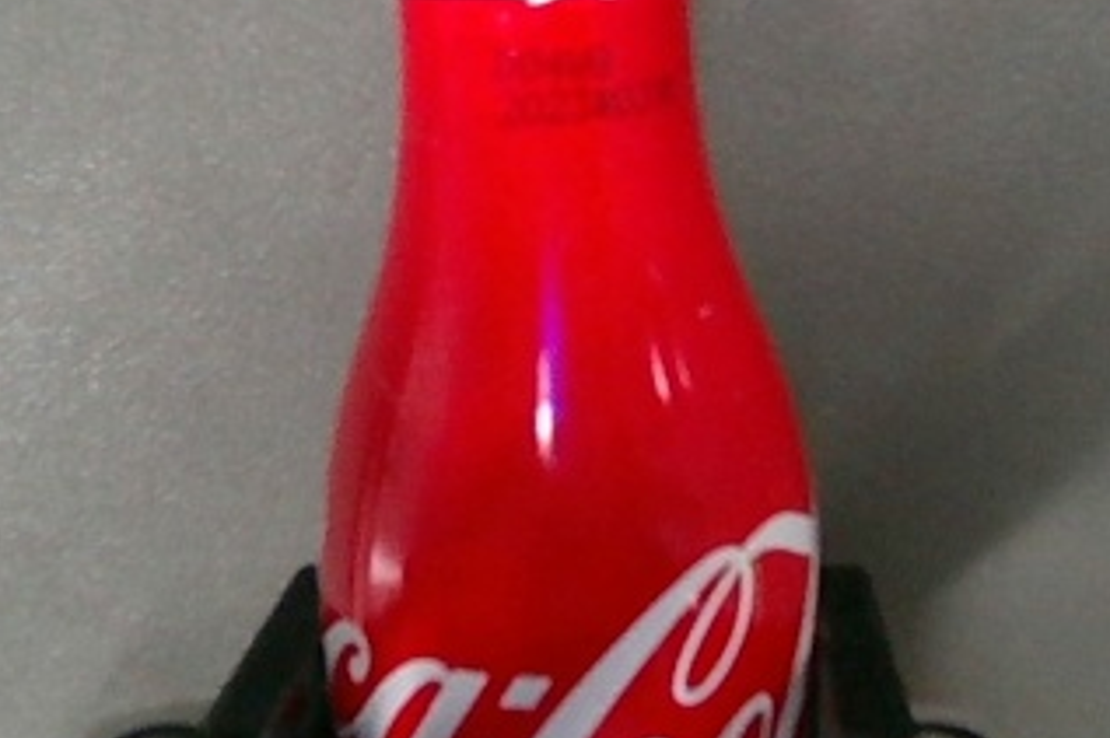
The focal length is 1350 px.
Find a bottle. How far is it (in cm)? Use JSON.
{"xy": [569, 536], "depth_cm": 11.5}
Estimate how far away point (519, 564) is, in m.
0.115
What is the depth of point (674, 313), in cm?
11.9
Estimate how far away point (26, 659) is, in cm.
17.1
